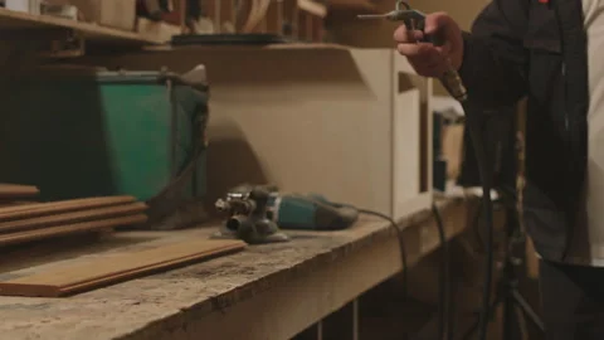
Next: overall length of the green power sander. (Unit: feet)
Answer: 0.9 feet.
I'd like the distance from the camera to the green power sander. (Unit: feet)
Answer: 8.7 feet.
